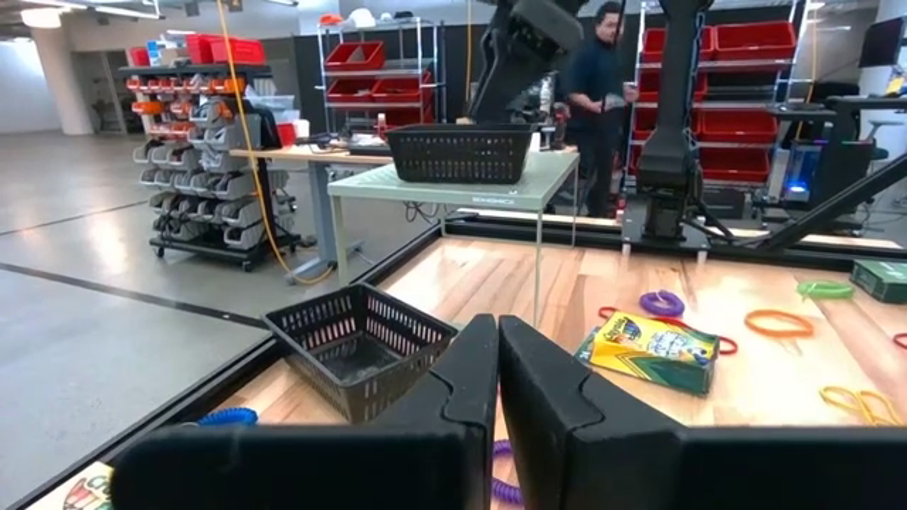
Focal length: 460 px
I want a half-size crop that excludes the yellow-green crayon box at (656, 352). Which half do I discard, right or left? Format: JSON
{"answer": "right"}

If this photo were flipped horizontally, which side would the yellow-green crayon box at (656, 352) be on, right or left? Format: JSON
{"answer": "left"}

